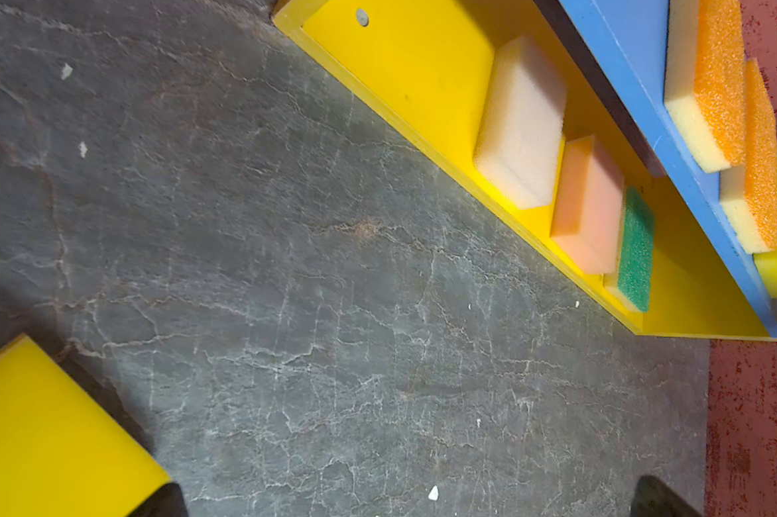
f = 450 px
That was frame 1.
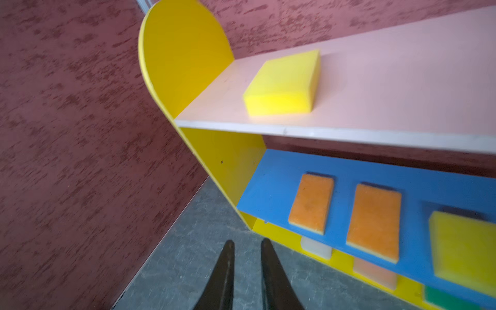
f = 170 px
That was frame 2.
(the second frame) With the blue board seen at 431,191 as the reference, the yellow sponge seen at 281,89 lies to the left in the picture.
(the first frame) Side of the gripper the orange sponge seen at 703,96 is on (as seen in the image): right
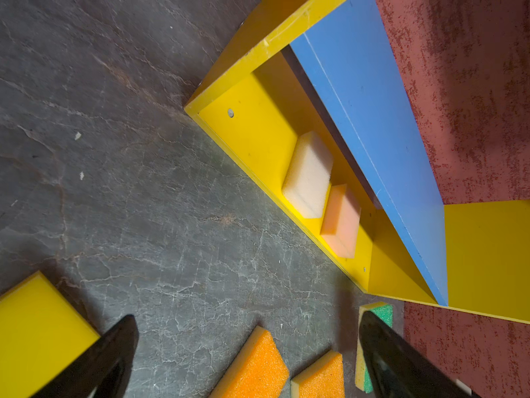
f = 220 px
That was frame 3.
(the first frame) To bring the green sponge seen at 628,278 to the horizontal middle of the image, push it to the left.
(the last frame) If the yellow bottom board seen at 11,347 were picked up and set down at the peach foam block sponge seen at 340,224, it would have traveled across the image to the right.
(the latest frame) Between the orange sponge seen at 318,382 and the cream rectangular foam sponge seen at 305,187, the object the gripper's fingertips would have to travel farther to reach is the orange sponge.
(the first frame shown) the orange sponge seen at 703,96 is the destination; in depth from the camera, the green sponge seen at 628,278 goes closer
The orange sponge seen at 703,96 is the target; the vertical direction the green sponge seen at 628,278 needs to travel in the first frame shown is up.
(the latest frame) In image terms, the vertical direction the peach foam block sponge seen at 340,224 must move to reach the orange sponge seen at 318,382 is down.
